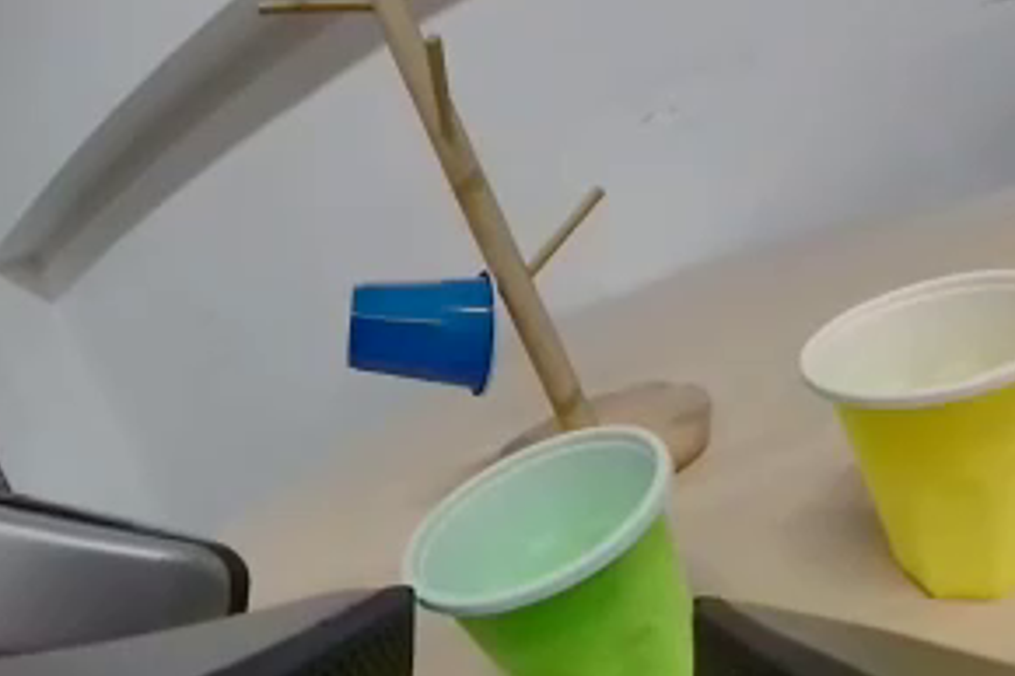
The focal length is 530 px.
1. Width of the blue cup at (407, 327) please. Give it in cm. Number only.
5.5
2. Please tell me the depth of the blue cup at (407, 327) as seen from the camera. Give it in cm. Number only.
27.0
